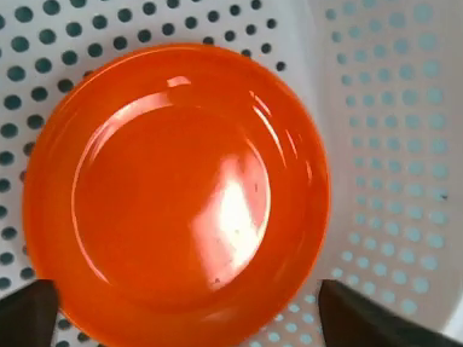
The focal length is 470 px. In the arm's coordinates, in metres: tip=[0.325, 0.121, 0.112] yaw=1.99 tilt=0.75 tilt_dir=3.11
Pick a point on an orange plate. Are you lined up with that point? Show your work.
Orange plate: pixel (177, 198)
Where the gripper would land if lowered straight down: (130, 238)
Error right in the image ≈ 0.023 m
Error up in the image ≈ 0.017 m
Image right, in the arm's axes = (cos(yaw), sin(yaw)) = (cos(1.99), sin(1.99)) = (-0.407, 0.913)
Image up, in the arm's axes = (-sin(yaw), cos(yaw)) = (-0.913, -0.407)
Move = error right × image right + error up × image up = 0.023 × (-0.407, 0.913) + 0.017 × (-0.913, -0.407) = (-0.025, 0.014) m
New position = tip + move = (0.325, 0.121) + (-0.025, 0.014) = (0.300, 0.135) m
Distance to move = √((-0.025)² + 0.014²) = 0.029 m
Lined up (within 0.02 m)? 0.029 ≥ 0.02, so no
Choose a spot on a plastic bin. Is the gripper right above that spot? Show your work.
Plastic bin: pixel (394, 122)
Where the gripper would land if lowered straight down: (130, 238)
Error right in the image ≈ 0.124 m
Error up in the image ≈ 0.051 m
Image right, in the arm's axes = (cos(yaw), sin(yaw)) = (cos(1.99), sin(1.99)) = (-0.407, 0.913)
Image up, in the arm's axes = (-sin(yaw), cos(yaw)) = (-0.913, -0.407)
Move = error right × image right + error up × image up = 0.124 × (-0.407, 0.913) + 0.051 × (-0.913, -0.407) = (-0.097, 0.092) m
New position = tip + move = (0.325, 0.121) + (-0.097, 0.092) = (0.228, 0.213) m
Distance to move = √((-0.097)² + 0.092²) = 0.134 m
Lined up (within 0.02 m)? 0.134 ≥ 0.02, so no
